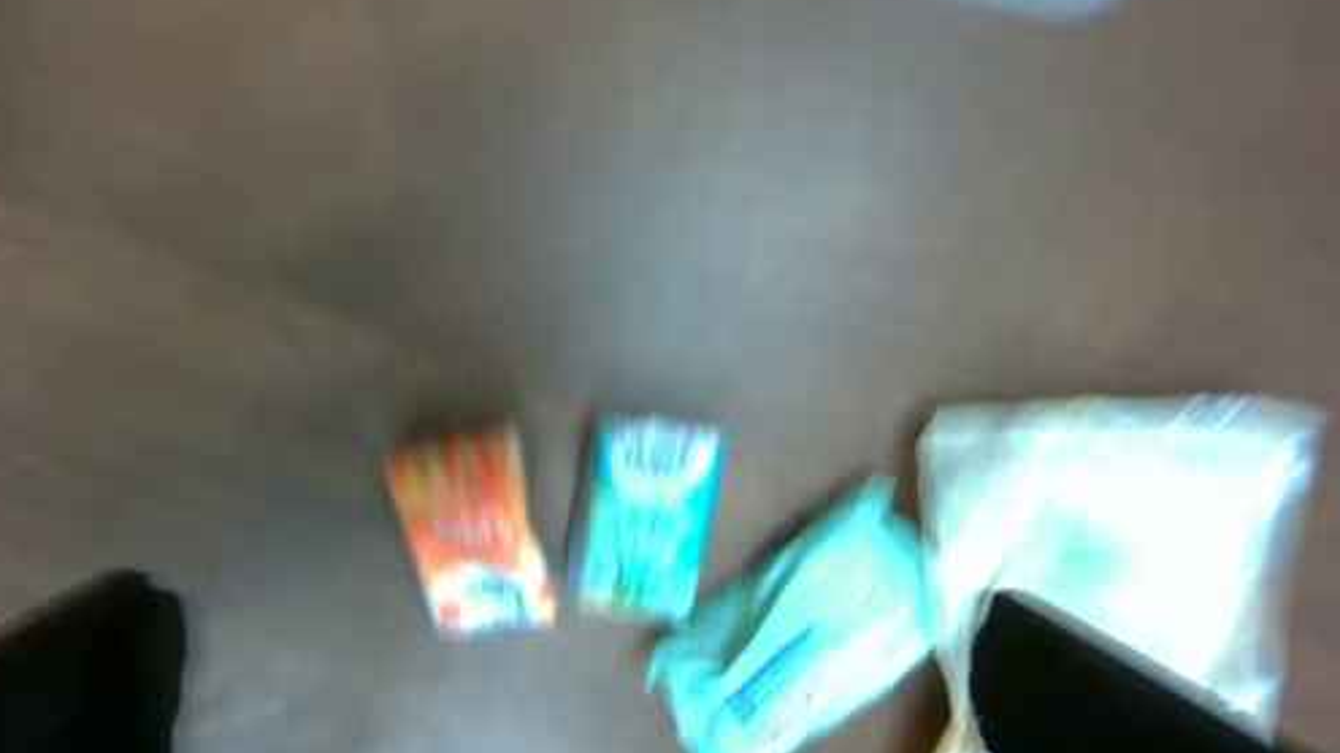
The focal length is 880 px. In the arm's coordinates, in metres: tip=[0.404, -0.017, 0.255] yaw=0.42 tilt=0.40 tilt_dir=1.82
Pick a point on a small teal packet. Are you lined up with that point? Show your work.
Small teal packet: pixel (656, 459)
Going straight down, the gripper lands at: (524, 357)
Gap right in the image ~ 0.051 m
Gap up in the image ~ -0.036 m
Image right, in the arm's axes = (cos(yaw), sin(yaw)) = (cos(0.42), sin(0.42)) = (0.913, 0.408)
Image up, in the arm's axes = (-sin(yaw), cos(yaw)) = (-0.408, 0.913)
Move = gap right * image right + gap up * image up = 0.051 * (0.913, 0.408) + (-0.036) * (-0.408, 0.913) = (0.061, -0.012) m
Target = tip + move = (0.404, -0.017) + (0.061, -0.012) = (0.465, -0.029) m
Length of the move = sqrt(0.061**2 + (-0.012)**2) = 0.062 m
Lined up (within 0.02 m)? 0.062 >= 0.02, so no
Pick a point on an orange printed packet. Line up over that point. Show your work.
Orange printed packet: pixel (456, 478)
Going straight down, the gripper lands at: (524, 357)
Gap right in the image ~ -0.026 m
Gap up in the image ~ -0.043 m
Image right, in the arm's axes = (cos(yaw), sin(yaw)) = (cos(0.42), sin(0.42)) = (0.913, 0.408)
Image up, in the arm's axes = (-sin(yaw), cos(yaw)) = (-0.408, 0.913)
Move = gap right * image right + gap up * image up = -0.026 * (0.913, 0.408) + (-0.043) * (-0.408, 0.913) = (-0.006, -0.050) m
Target = tip + move = (0.404, -0.017) + (-0.006, -0.050) = (0.398, -0.067) m
Length of the move = sqrt((-0.006)**2 + (-0.050)**2) = 0.050 m
Already lined up (within 0.02 m)? 0.050 >= 0.02, so no
